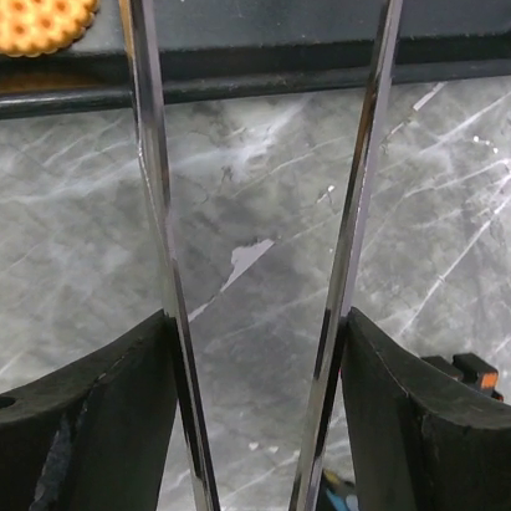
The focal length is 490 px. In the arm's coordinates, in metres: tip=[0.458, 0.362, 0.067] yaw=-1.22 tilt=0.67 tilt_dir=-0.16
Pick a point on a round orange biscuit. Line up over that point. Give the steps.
Round orange biscuit: at (18, 8)
Spot straight below the gripper: (224, 270)
Offset right in the picture: about -0.058 m
Offset up in the picture: about 0.087 m
Picture right, in the arm's axes = (cos(yaw), sin(yaw)) = (cos(-1.22), sin(-1.22)) = (0.344, -0.939)
Picture up, in the arm's axes = (-sin(yaw), cos(yaw)) = (0.939, 0.344)
Move = offset right * picture right + offset up * picture up = -0.058 * (0.344, -0.939) + 0.087 * (0.939, 0.344) = (0.062, 0.084) m
New position = tip + move = (0.458, 0.362) + (0.062, 0.084) = (0.520, 0.446) m
Distance to move = sqrt(0.062^2 + 0.084^2) = 0.104 m
Lined up before the move (within 0.02 m)? 0.104 >= 0.02, so no
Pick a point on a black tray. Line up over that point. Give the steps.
Black tray: at (248, 26)
Spot straight below the gripper: (224, 270)
Offset right in the picture: about 0.009 m
Offset up in the picture: about 0.087 m
Picture right, in the arm's axes = (cos(yaw), sin(yaw)) = (cos(-1.22), sin(-1.22)) = (0.344, -0.939)
Picture up, in the arm's axes = (-sin(yaw), cos(yaw)) = (0.939, 0.344)
Move = offset right * picture right + offset up * picture up = 0.009 * (0.344, -0.939) + 0.087 * (0.939, 0.344) = (0.085, 0.021) m
New position = tip + move = (0.458, 0.362) + (0.085, 0.021) = (0.543, 0.383) m
Distance to move = sqrt(0.085^2 + 0.021^2) = 0.088 m
Lined up before the move (within 0.02 m)? 0.088 >= 0.02, so no
